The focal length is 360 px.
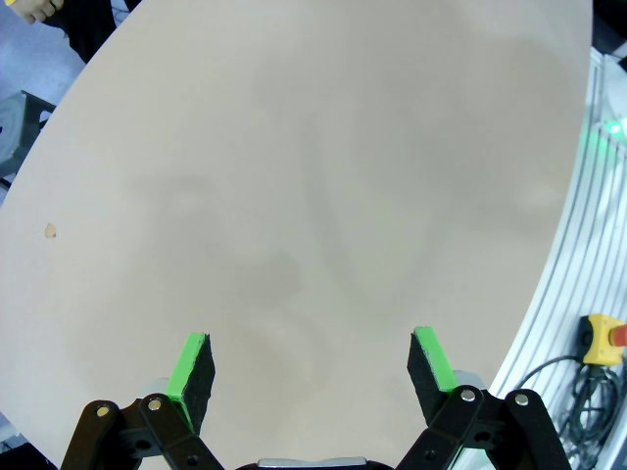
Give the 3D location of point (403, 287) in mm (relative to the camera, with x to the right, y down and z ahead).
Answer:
(86, 44, 327)

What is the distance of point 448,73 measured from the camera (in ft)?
1.177

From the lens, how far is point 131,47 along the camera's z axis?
351mm

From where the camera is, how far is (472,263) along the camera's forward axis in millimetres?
332

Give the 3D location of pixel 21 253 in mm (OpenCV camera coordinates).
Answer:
(-338, 14, 315)

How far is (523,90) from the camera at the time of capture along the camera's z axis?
1.190 ft

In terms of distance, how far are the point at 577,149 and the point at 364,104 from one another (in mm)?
287

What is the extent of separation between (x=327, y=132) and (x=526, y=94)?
264mm

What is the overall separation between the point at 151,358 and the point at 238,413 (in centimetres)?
9.9

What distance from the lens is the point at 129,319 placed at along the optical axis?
0.312m

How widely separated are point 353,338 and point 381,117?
0.222m

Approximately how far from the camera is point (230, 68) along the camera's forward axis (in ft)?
1.143

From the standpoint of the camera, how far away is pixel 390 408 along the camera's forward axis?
0.312 meters

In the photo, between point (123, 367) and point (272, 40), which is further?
point (272, 40)

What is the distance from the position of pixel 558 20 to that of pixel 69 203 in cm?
73.3

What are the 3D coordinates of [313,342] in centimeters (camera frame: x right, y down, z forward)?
(0.1, 9.2, 31.7)

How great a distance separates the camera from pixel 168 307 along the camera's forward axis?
31.5 centimetres

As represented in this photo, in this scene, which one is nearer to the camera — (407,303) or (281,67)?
(407,303)

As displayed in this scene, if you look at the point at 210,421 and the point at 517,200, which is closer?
the point at 210,421

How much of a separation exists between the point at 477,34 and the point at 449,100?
12.7cm

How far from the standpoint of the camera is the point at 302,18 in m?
0.360
